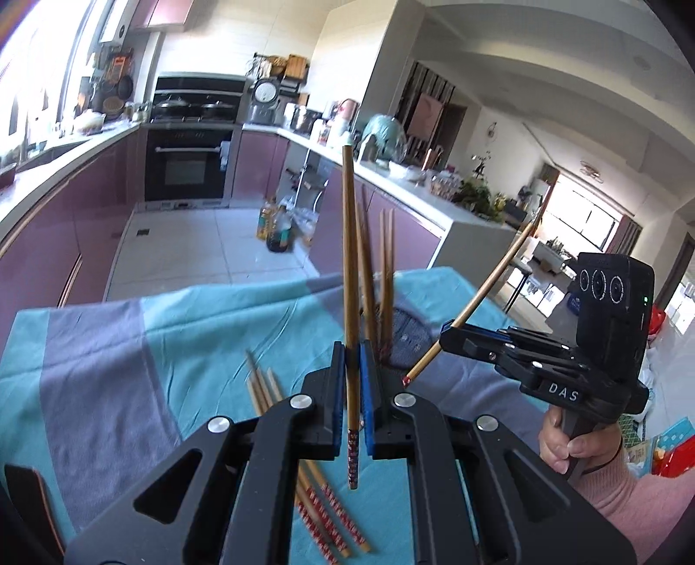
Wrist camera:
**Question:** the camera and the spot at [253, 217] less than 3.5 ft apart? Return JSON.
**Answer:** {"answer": false}

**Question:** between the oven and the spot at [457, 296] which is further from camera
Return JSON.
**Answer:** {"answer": "oven"}

